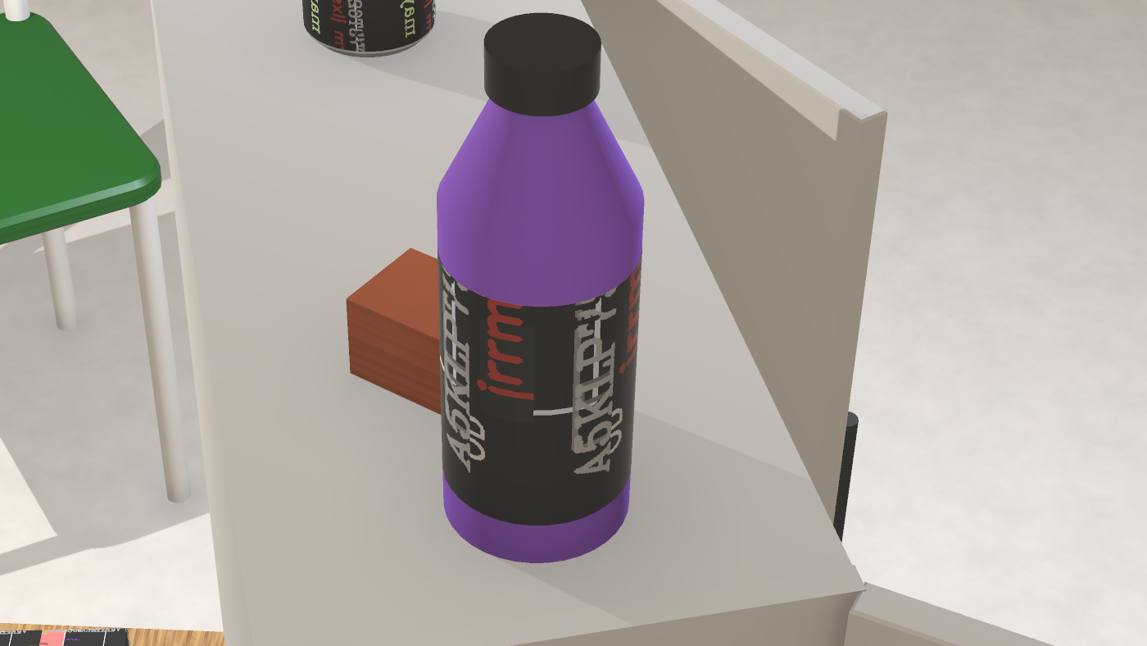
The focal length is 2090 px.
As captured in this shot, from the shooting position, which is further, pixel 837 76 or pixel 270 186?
pixel 837 76

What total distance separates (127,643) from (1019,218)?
78.84 inches

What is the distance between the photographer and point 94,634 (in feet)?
4.020

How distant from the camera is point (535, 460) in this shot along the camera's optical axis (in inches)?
22.99

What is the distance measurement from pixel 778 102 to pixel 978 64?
2.567 meters

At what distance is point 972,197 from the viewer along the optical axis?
3.027 m

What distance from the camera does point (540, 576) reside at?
0.604 m

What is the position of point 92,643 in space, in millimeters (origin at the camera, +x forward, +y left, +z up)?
(1220, 280, -186)

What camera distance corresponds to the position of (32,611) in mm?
2337

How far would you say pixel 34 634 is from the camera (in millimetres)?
1225

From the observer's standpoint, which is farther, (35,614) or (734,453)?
(35,614)

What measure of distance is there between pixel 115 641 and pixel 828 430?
51.4 cm

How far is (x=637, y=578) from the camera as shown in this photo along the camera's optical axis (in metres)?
0.604

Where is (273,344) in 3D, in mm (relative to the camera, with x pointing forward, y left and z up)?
(686, 98, -7)

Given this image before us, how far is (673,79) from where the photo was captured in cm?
89.8

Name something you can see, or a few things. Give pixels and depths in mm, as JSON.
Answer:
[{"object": "bottle", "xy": [538, 302], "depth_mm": 550}]

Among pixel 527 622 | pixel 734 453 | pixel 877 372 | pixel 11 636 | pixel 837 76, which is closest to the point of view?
pixel 527 622

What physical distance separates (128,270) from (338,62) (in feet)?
6.829
